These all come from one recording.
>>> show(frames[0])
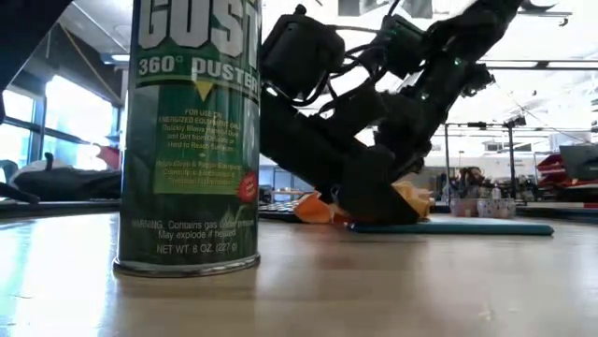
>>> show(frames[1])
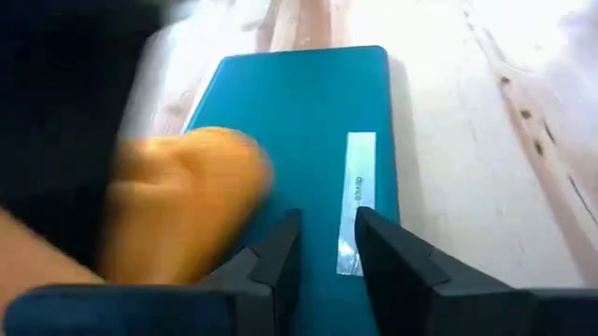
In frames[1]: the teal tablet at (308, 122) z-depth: 14.9 cm.
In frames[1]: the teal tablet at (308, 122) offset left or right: Left 0.6 cm.
